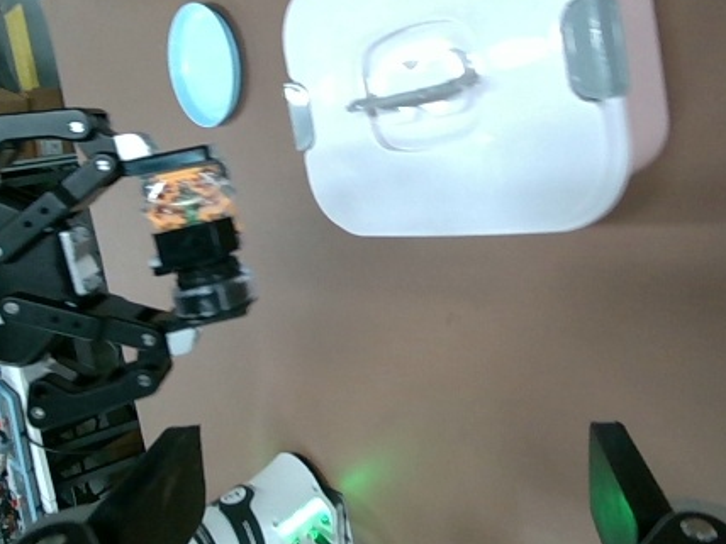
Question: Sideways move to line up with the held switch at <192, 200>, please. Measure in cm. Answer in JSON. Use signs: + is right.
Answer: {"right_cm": -9.9}

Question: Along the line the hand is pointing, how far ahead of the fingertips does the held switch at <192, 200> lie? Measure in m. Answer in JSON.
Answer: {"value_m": 0.136}

